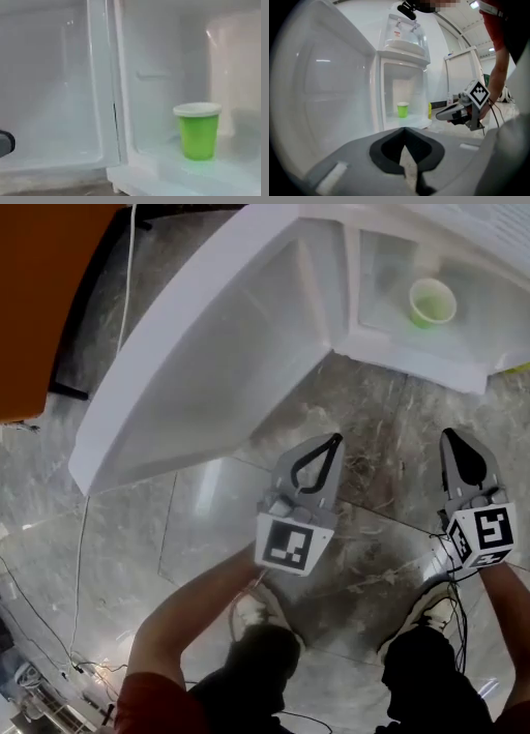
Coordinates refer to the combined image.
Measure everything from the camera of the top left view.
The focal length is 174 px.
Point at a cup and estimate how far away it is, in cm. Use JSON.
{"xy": [196, 131], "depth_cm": 24.2}
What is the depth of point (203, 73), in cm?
36.4
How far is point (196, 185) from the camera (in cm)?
22.4
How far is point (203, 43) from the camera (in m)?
0.352
